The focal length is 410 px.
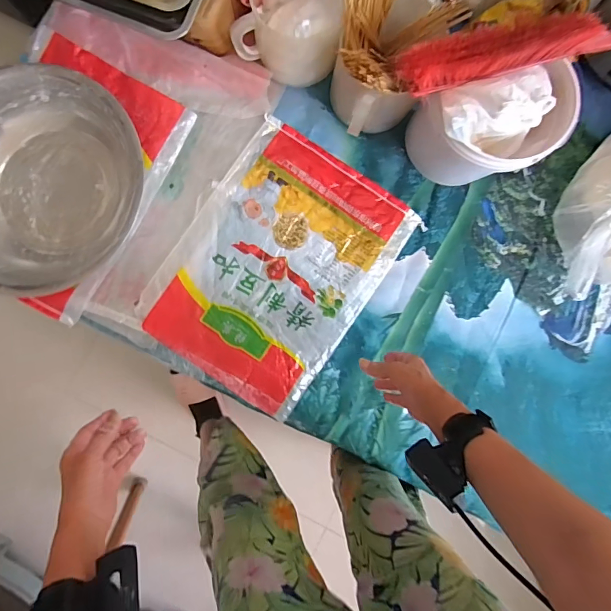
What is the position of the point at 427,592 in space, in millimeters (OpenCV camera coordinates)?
(140, 333, 562)

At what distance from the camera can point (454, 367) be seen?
817 mm

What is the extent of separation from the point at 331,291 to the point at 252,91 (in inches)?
15.36

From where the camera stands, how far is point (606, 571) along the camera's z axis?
33.3 cm

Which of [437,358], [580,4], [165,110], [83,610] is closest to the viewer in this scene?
[83,610]

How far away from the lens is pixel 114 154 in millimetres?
687

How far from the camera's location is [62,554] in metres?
0.412

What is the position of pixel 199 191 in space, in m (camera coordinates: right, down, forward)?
(-0.204, -0.221, 0.737)

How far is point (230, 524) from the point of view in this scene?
2.254ft

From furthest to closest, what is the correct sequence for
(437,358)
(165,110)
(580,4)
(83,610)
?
1. (437,358)
2. (165,110)
3. (580,4)
4. (83,610)

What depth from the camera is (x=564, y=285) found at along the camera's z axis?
0.816 m

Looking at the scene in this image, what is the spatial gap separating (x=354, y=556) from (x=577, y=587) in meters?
0.450

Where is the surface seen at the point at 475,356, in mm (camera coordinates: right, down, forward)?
(310, 83, 820)

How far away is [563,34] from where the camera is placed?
516 mm

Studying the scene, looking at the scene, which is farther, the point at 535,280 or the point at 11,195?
the point at 535,280

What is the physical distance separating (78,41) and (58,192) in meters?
0.283

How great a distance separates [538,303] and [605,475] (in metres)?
0.326

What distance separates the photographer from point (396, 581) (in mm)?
599

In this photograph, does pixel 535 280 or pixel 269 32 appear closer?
pixel 269 32

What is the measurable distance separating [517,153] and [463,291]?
25.9 cm

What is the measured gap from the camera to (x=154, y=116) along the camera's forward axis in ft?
2.250

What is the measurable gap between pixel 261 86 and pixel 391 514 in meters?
0.711

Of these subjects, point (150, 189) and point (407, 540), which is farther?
point (150, 189)
